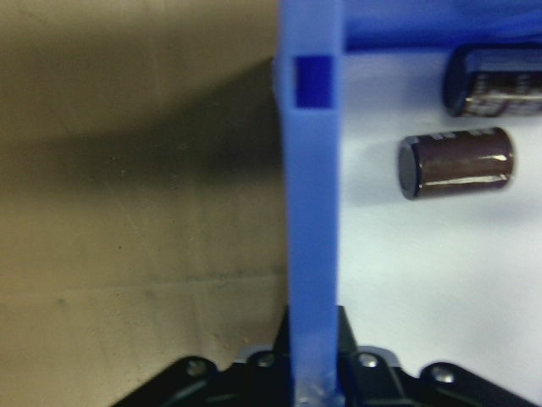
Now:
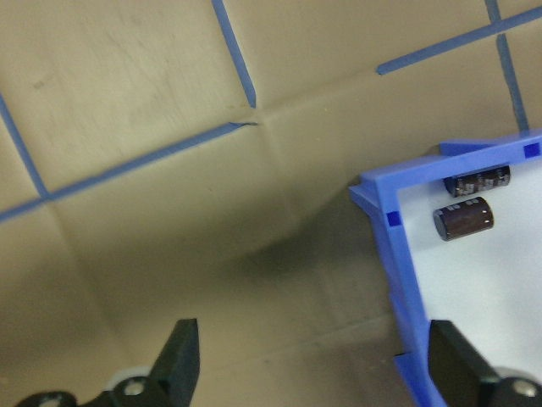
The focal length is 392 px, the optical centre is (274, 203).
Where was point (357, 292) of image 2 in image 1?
[237, 233]
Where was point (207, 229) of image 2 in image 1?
out of view
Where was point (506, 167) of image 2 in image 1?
out of view
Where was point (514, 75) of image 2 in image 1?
out of view
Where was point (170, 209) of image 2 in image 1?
out of view
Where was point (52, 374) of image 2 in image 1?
out of view
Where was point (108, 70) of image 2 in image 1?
out of view
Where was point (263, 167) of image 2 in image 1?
out of view
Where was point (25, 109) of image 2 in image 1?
out of view
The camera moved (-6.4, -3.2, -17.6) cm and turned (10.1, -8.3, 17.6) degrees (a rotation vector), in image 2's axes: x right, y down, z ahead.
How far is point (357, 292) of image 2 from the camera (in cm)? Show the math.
Match in image 1: (237, 233)
Lens distortion: small
Corrected for the turn = (237, 233) rotated by (-10.1, 8.3, -17.6) degrees = (315, 305)
Parallax in x = 315 - 357 = -42 px
Pixels from centre = 315 - 274 = 41 px
Depth = (focal length * move right - pixels from centre * move ahead) / parallax = (392 * (-6.4) - 41 * (-17.6)) / (-42) = (-2508.8 - (-721.6)) / (-42) = -1787.2 / (-42) = 42.6 cm
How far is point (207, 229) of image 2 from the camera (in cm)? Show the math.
Match in image 1: out of view, so can't triangulate
Depth by eye ~ 41.4 cm
